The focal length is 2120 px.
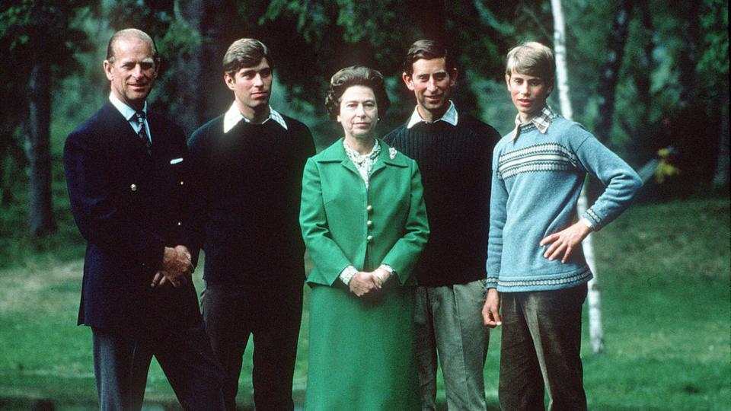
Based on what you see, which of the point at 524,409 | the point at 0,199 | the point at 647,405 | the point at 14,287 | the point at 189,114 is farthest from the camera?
the point at 0,199

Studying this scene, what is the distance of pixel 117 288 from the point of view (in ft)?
34.2

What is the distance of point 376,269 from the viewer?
35.0ft

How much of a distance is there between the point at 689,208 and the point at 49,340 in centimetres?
2137

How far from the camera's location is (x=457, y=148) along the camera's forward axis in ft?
37.8

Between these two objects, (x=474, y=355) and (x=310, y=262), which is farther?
(x=310, y=262)

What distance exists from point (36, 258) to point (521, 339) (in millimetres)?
33032

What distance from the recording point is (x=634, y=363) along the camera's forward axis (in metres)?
22.7

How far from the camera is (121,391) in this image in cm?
1036

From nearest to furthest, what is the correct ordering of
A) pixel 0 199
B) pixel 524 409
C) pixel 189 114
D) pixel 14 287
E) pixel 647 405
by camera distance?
pixel 524 409
pixel 647 405
pixel 189 114
pixel 14 287
pixel 0 199

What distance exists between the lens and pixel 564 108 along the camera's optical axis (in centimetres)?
2233

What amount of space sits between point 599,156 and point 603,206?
0.24 metres

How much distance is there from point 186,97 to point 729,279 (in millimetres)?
11258

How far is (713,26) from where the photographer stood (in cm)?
3903

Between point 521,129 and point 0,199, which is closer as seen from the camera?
point 521,129

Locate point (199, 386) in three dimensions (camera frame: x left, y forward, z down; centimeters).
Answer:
(83, 1061, 91)

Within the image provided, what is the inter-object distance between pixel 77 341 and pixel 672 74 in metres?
33.5

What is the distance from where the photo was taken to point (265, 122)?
12039 mm

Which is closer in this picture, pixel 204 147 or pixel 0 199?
pixel 204 147

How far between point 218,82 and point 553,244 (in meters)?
17.3

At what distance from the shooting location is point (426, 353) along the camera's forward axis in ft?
37.6

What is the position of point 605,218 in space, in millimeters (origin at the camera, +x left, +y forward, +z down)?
(-1128, 9937, 59)

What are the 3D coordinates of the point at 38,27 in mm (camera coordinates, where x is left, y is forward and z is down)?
(4252, 27516, -2322)
